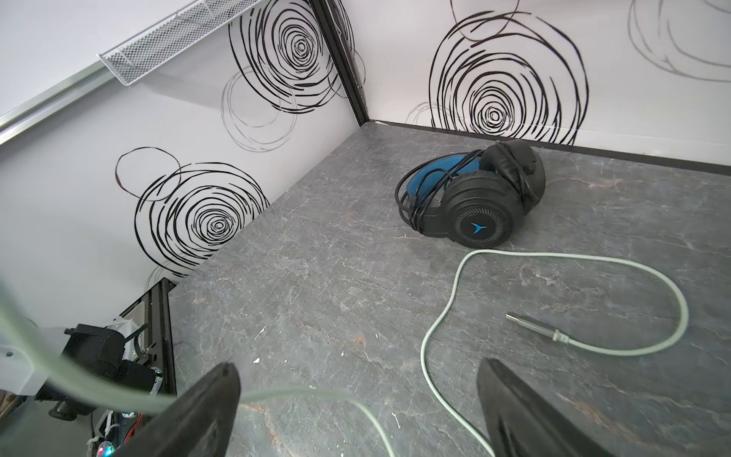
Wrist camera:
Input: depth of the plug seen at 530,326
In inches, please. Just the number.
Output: 10.8
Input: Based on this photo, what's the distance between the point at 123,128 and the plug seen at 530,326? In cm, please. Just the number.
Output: 79.1
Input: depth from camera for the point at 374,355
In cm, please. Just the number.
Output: 33.1
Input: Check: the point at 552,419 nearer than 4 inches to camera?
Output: yes
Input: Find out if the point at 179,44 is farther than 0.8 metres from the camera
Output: no
